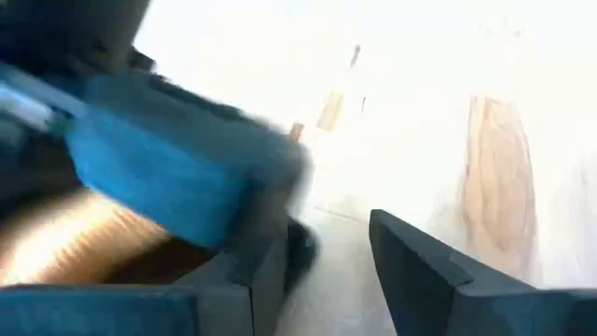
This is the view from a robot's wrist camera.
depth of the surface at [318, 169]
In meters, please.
0.135 meters
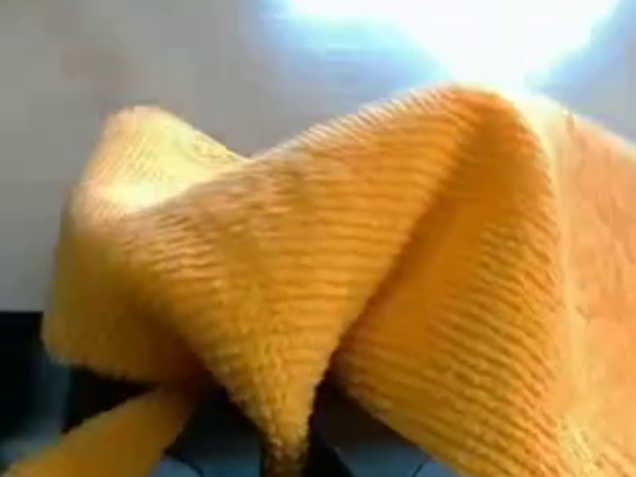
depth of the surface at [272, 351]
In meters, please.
0.086 meters
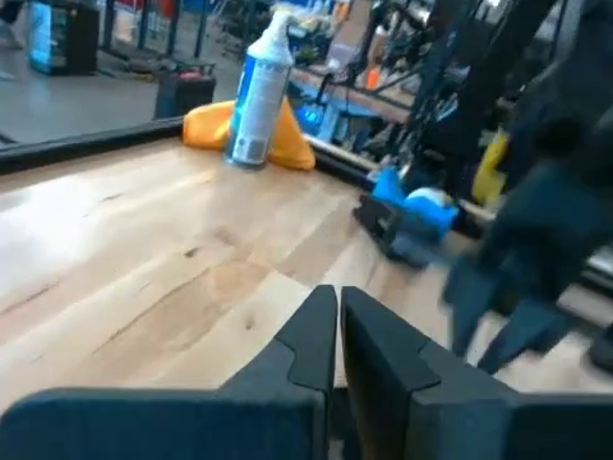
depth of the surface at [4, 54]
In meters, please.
3.396 meters
